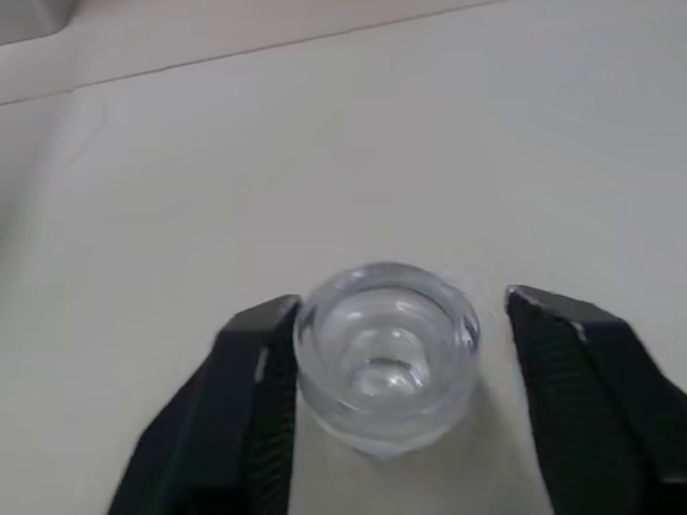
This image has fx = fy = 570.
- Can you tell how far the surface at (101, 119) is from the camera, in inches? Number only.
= 8.4
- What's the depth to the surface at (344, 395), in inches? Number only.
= 3.5
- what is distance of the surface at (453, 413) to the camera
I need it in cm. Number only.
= 8.8
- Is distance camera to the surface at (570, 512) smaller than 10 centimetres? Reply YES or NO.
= YES
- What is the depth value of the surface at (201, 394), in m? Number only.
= 0.066
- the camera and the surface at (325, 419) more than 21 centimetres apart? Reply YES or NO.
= NO
